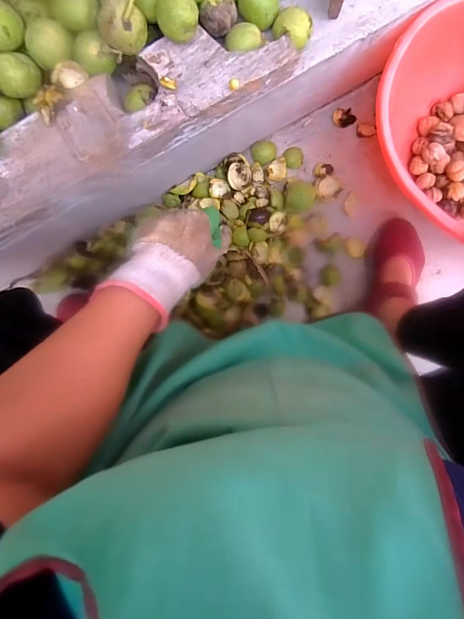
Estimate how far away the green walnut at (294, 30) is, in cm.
43.7
